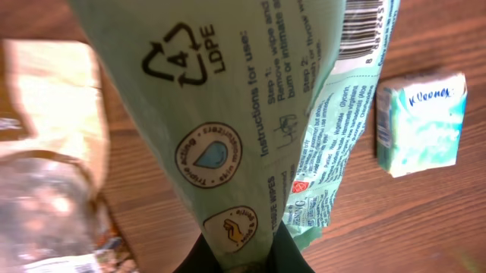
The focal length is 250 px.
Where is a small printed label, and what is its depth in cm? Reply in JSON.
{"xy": [231, 226], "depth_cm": 6.3}
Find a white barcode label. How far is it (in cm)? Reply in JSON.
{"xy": [86, 261], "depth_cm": 20.7}
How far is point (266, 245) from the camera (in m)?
0.07
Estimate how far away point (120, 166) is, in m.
0.20
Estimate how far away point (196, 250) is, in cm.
6.4
